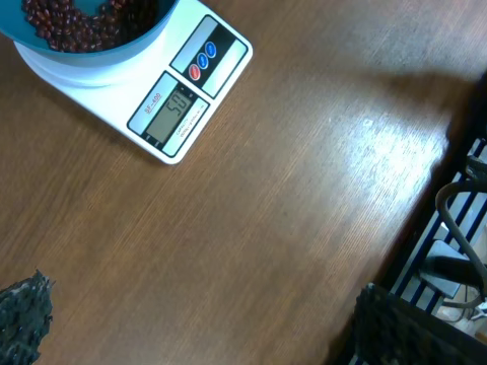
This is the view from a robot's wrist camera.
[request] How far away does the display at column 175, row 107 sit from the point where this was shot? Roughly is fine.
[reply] 32cm.
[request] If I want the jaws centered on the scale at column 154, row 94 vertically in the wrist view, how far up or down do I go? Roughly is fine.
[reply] 1cm up.
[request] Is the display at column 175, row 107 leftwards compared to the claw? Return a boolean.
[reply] True
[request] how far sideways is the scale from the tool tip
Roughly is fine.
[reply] 5cm left.
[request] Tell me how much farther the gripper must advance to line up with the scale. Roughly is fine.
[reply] 25cm.
